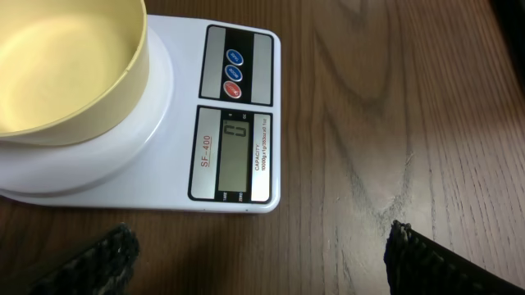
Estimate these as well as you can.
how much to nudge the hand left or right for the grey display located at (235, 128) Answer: Left by 0.8 inches.
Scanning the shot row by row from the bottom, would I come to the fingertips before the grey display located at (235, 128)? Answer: Yes.
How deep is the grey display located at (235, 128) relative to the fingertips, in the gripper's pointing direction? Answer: 4.3 inches.
